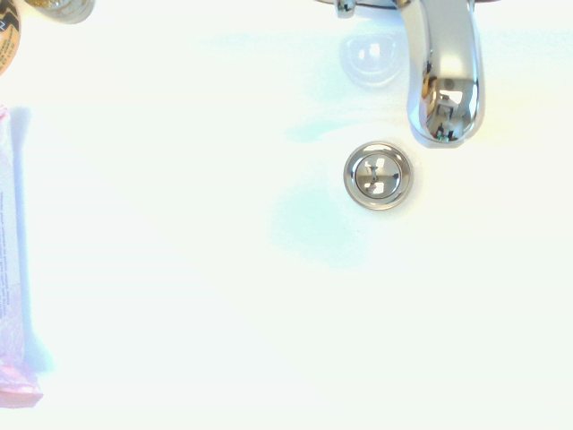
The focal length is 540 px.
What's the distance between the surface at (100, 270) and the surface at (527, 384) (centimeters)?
33.7 cm.
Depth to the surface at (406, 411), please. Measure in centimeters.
40.9 cm.
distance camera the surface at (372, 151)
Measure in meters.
0.424 m.
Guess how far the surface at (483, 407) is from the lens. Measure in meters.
0.407 m.
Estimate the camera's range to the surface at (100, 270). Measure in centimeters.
43.1 cm.
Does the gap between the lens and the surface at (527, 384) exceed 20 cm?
Yes.
